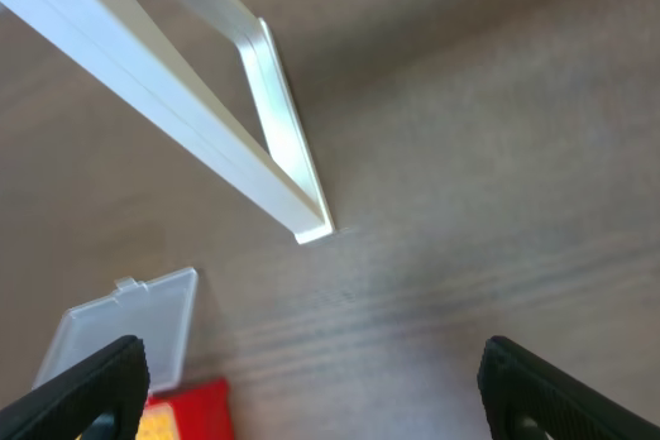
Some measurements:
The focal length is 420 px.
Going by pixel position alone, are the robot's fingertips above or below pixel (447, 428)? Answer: above
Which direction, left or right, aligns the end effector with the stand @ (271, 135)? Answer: left
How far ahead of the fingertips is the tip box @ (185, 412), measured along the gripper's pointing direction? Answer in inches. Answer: 3.3 inches
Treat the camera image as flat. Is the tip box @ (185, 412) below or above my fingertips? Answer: below
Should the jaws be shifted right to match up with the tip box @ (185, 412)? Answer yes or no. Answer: no
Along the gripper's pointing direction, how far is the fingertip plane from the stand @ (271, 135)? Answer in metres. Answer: 0.208 metres
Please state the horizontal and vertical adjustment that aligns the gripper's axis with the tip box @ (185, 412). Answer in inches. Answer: 3.0 inches to the left and 5.7 inches down
